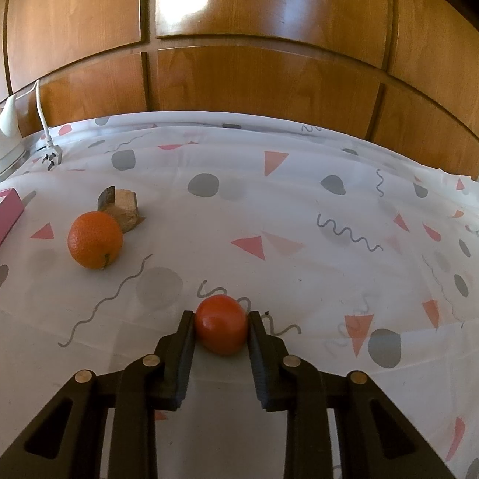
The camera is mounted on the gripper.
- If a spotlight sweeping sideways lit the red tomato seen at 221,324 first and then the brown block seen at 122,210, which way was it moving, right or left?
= left
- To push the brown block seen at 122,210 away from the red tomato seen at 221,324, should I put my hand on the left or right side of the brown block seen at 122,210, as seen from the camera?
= right
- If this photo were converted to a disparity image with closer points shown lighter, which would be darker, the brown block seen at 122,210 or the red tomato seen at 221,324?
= the brown block
